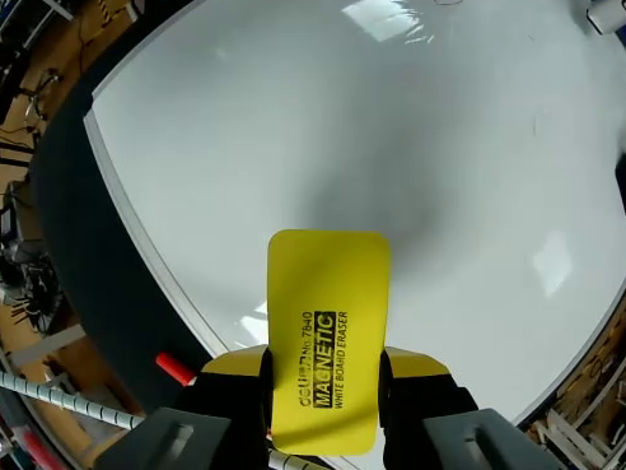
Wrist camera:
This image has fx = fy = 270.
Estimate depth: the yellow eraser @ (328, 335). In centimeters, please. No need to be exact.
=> Somewhere near 9 centimeters.
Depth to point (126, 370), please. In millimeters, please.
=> It's roughly 208 millimeters from the lens.
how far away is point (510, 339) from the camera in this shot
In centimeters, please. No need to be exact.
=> Depth: 18 centimeters.
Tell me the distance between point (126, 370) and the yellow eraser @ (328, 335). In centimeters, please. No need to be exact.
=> About 26 centimeters, straight-line.
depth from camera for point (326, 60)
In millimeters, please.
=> 178 millimeters.
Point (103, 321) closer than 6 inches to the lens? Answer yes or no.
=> No
